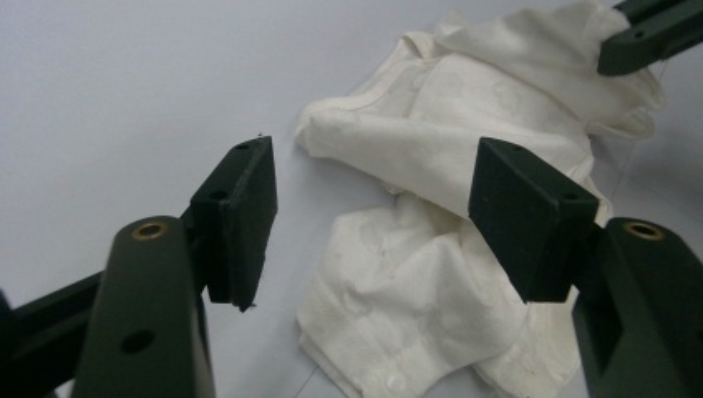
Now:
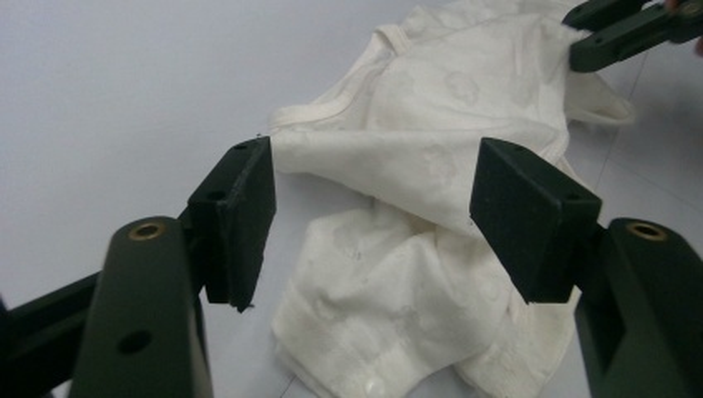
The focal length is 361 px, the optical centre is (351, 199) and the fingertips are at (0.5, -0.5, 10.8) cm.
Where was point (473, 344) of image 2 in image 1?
[495, 343]
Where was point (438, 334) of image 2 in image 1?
[461, 332]
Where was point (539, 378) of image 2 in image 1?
[558, 381]
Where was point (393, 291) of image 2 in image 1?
[418, 288]
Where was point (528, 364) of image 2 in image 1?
[547, 366]
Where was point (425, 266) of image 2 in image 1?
[450, 265]
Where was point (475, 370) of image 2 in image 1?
[495, 370]
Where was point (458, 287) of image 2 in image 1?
[483, 287]
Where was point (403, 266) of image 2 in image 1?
[428, 264]
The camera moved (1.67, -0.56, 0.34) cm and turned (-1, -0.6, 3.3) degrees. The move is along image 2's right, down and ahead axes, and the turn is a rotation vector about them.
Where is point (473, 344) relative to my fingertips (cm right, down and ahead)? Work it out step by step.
Same point in image 1: (495, 343)
Lens distortion: small
With the camera's turn undone = (495, 343) rotated by (1, 0.6, -3.3) degrees = (506, 328)
Parallax in x = 506 - 473 = 33 px
Pixels from centre = 506 - 351 = 155 px
Depth = (focal length * move right - pixels from centre * move ahead) / parallax = (361 * 1.67 - 155 * 0.34) / 33 = (602.87 - 52.7) / 33 = 550.17 / 33 = 16.7 cm
Right of the camera = (x - centre x) * depth / focal length = (473 - 351) * 16.7 / 361 = 5.6 cm
Down from the camera = (y - centre y) * depth / focal length = (344 - 199) * 16.7 / 361 = 6.7 cm
Offset = (right, down, depth) - fingertips = (5.6, 6.7, 16.7) - (0.5, -0.5, 10.8) = (5.1, 7.2, 5.9) cm
Between the fingers? no
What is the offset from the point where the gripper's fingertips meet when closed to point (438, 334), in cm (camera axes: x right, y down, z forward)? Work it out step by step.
Same point in image 1: (461, 332)
Lens distortion: small
With the camera's turn undone = (461, 332) rotated by (1, 0.6, -3.3) degrees = (472, 319)
Parallax in x = 472 - 438 = 34 px
Pixels from centre = 472 - 351 = 121 px
Depth = (focal length * move right - pixels from centre * move ahead) / parallax = (361 * 1.67 - 121 * 0.34) / 34 = (602.87 - 41.14) / 34 = 561.73 / 34 = 16.5 cm
Right of the camera = (x - centre x) * depth / focal length = (438 - 351) * 16.5 / 361 = 4.0 cm
Down from the camera = (y - centre y) * depth / focal length = (334 - 199) * 16.5 / 361 = 6.2 cm
Offset = (right, down, depth) - fingertips = (4.0, 6.2, 16.5) - (0.5, -0.5, 10.8) = (3.5, 6.7, 5.7) cm
Between the fingers? no
